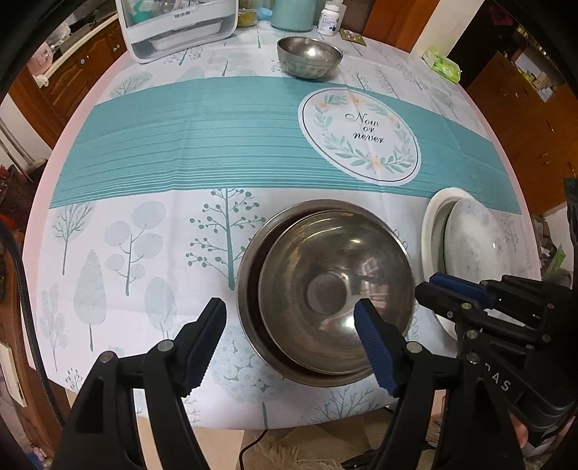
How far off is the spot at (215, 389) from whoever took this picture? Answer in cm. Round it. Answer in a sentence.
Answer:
The spot at (215, 389) has a depth from the camera of 17 cm.
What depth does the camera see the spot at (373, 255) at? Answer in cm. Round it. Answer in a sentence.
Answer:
The spot at (373, 255) sits 16 cm from the camera.
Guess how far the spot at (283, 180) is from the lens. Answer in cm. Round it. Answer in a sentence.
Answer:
Relative to the camera, the spot at (283, 180) sits at a depth of 24 cm.
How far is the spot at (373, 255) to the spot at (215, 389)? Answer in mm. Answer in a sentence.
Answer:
The segment joining the spot at (373, 255) and the spot at (215, 389) has a length of 190 mm.
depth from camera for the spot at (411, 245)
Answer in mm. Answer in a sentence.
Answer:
The distance between the lens and the spot at (411, 245) is 243 mm.
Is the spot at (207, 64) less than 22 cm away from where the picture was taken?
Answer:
No.
